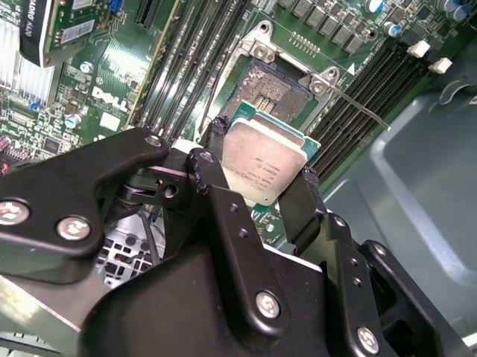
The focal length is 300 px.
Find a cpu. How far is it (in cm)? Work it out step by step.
Position in the image: (265, 165)
Edges: (224, 136), (294, 178)
Apparent span = √((294 − 224)² + (178 − 136)²) = 82 px
Physical span ≈ 4.2 cm
Depth = focal length × physical span ÷ apparent span = 300 × 4.2 ÷ 82 = 15.4 cm
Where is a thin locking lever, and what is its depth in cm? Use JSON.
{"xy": [361, 109], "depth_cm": 21.5}
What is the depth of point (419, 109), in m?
0.21
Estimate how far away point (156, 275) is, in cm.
6.4
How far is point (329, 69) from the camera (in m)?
0.20
